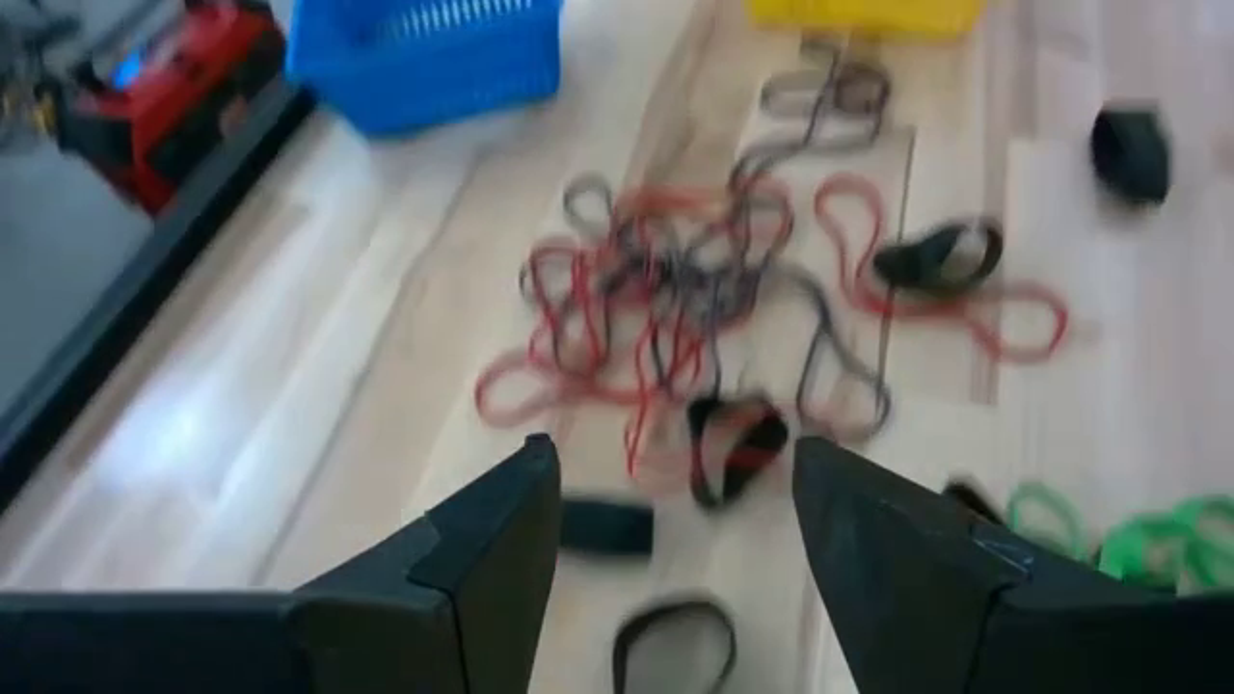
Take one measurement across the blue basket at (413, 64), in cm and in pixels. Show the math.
Physical span ≈ 14.4 cm
Edge pixels: (288, 67), (560, 67)
Apparent span = 560 − 288 = 272 px
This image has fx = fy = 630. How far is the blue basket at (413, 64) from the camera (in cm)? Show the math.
Depth = focal length × physical span / apparent span = 630 × 14.4 / 272 = 33.4 cm
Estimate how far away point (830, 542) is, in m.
0.090
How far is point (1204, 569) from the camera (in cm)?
20.2
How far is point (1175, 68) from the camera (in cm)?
31.8
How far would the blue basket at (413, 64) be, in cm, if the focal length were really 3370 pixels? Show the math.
Depth = focal length × physical span / apparent span = 3370 × 14.4 / 272 = 178.4 cm
